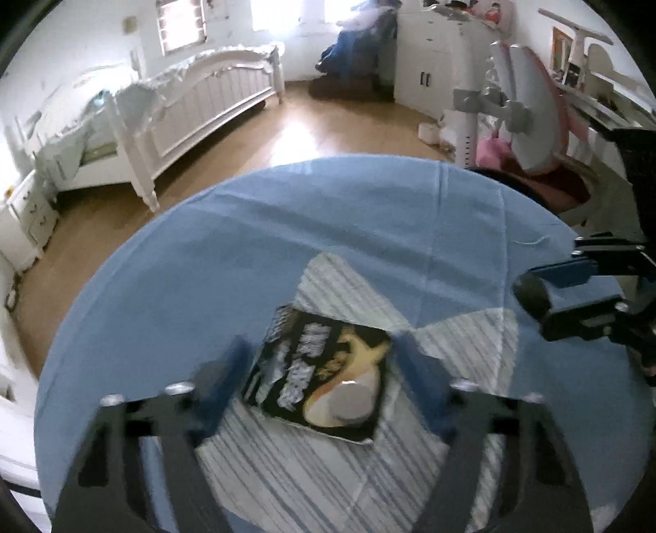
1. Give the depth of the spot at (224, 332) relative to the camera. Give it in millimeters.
Around 123mm.
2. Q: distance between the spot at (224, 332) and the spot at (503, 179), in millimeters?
About 590mm, straight-line.
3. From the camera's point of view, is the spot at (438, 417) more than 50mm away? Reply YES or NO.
YES.
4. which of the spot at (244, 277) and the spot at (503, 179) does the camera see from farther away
It would be the spot at (503, 179).
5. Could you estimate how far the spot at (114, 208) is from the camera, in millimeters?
Approximately 1202mm.
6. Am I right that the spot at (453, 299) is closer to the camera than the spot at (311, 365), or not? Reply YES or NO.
NO.
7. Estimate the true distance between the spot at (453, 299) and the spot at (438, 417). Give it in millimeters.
I'd say 86mm.
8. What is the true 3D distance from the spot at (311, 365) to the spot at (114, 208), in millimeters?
Straight line: 1808mm.
